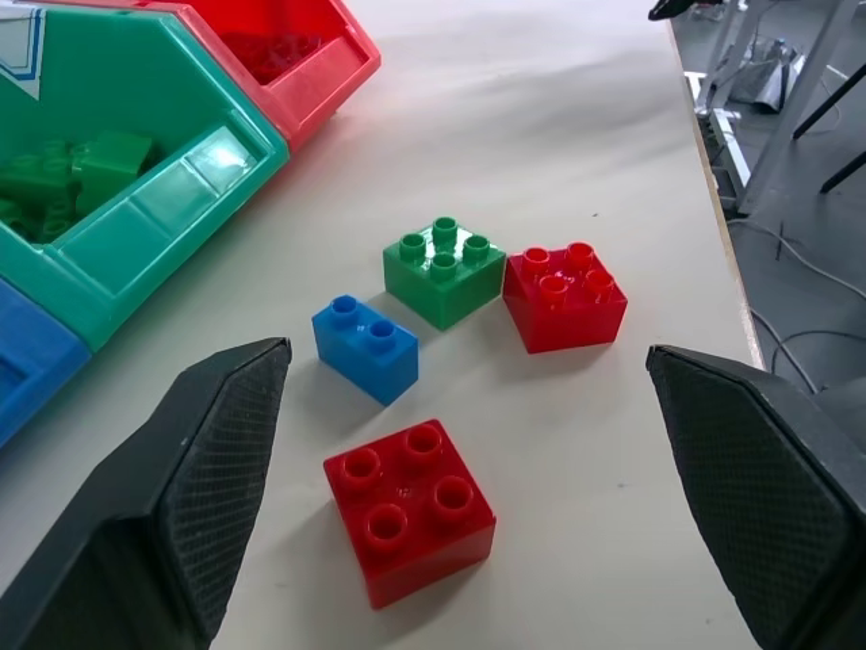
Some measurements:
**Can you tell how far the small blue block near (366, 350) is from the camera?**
It's 16.4 centimeters away.

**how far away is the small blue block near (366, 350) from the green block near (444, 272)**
Straight line: 4.2 centimeters.

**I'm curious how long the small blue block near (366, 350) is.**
Estimated 3.8 centimeters.

